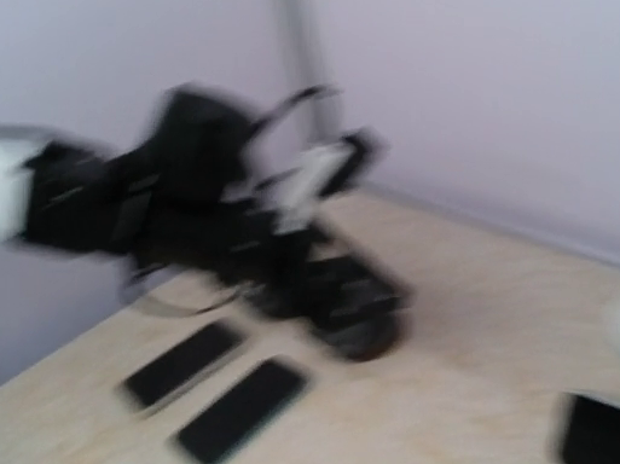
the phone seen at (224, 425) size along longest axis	14.0 cm
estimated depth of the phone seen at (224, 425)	58.9 cm
